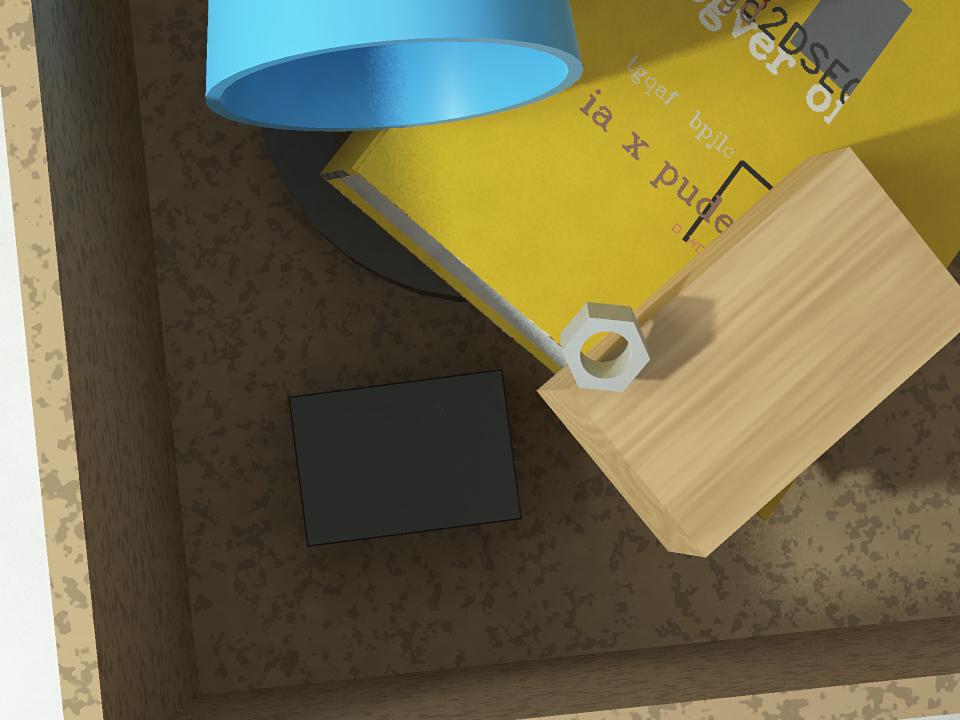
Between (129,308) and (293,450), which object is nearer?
(129,308)

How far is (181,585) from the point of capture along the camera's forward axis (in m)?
0.719

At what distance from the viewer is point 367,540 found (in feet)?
2.407

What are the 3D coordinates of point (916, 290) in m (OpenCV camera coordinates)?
(0.094, -0.015, 0.653)

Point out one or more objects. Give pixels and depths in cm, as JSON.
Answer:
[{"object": "nut", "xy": [608, 370], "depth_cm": 63.3}]

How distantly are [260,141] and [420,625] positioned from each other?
124mm

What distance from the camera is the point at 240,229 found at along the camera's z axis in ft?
2.417

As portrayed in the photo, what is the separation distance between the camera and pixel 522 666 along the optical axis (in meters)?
0.712

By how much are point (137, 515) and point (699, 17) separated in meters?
0.165

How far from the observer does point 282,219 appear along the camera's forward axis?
737mm

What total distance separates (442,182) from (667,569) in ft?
0.435

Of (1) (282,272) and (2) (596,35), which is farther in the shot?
(1) (282,272)

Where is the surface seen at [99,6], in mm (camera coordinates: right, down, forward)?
(-85, -79, 678)

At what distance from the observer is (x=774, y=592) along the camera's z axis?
73.2cm

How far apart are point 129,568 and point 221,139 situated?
0.483 feet

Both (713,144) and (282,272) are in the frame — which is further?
(282,272)

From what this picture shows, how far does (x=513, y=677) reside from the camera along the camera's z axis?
67.9cm

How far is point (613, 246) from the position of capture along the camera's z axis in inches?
26.12
